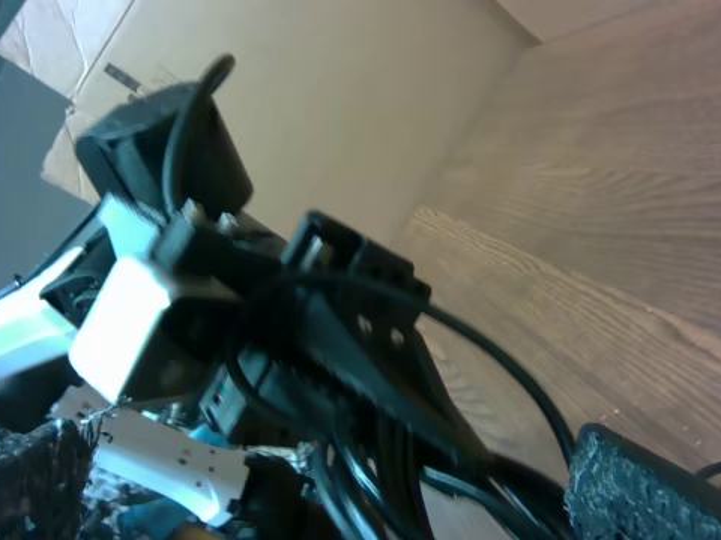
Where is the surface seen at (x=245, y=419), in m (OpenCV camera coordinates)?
(-0.045, 0.058, 0.187)

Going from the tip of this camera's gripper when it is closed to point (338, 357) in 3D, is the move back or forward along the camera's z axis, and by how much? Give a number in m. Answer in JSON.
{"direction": "forward", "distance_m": 0.075}

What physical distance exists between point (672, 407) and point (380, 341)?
0.27 meters

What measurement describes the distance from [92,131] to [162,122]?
0.150 feet

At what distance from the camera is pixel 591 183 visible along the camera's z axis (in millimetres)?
564

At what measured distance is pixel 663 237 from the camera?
0.43 m

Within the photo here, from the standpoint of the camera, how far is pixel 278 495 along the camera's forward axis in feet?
1.60

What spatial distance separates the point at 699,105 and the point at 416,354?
18.41 inches

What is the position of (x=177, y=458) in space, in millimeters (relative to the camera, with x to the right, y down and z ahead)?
(-177, 183, 464)

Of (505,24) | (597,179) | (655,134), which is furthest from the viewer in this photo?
(505,24)

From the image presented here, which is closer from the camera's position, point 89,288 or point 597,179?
point 89,288

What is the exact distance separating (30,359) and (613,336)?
1.559 feet

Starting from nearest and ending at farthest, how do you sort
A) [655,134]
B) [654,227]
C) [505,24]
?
[654,227]
[655,134]
[505,24]

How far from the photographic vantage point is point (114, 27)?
84.8 cm

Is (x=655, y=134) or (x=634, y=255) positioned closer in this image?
(x=634, y=255)

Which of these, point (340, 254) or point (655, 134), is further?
point (655, 134)

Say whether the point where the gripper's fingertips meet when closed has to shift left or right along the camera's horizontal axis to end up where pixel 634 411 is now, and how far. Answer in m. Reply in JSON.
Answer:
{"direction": "right", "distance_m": 0.205}

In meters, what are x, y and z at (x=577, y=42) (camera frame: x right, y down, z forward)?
(0.353, -0.371, 0.804)

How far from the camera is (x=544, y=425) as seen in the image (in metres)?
0.43

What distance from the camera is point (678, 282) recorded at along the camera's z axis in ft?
1.30

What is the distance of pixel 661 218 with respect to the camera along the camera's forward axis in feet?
1.47

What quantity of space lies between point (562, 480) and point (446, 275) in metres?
0.40

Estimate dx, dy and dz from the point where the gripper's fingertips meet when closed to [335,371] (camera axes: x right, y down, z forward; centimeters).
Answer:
(-0.4, 0.1, 7.5)

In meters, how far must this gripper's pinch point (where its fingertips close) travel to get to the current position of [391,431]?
0.08

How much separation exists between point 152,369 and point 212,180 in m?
0.11

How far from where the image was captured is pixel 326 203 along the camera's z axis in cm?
100.9

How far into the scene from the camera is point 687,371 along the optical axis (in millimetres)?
350
